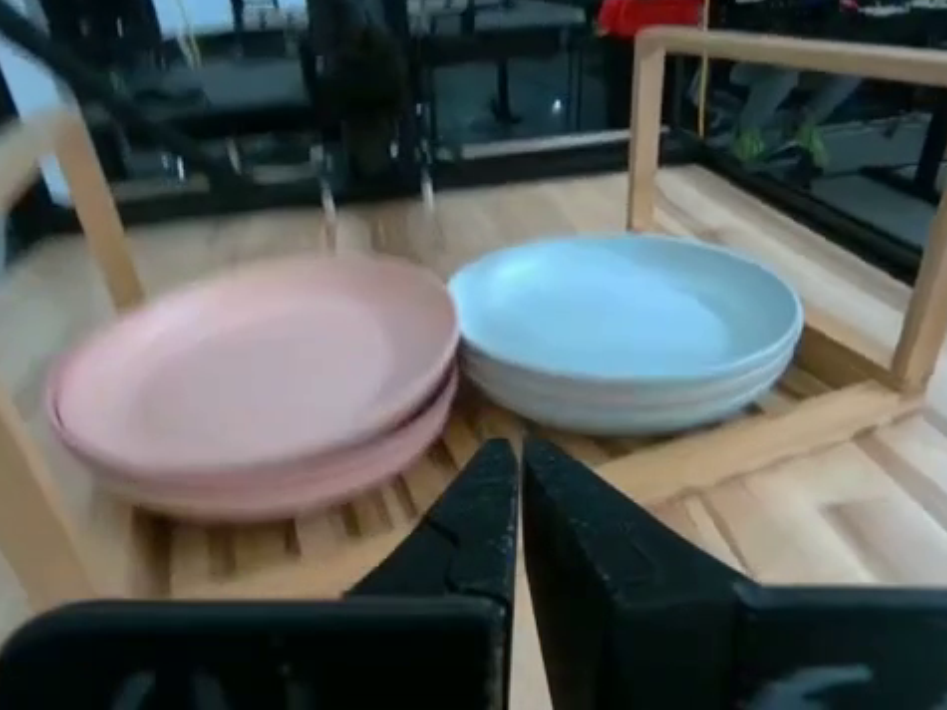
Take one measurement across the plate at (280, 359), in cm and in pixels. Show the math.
Actual span ≈ 18.6 cm
Opposite edges: (60, 416), (455, 317)
Span in the image = √((455 − 60)² + (416 − 317)²) = 407 px
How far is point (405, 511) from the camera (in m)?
0.298
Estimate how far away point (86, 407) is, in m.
0.299
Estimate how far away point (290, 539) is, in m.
0.288
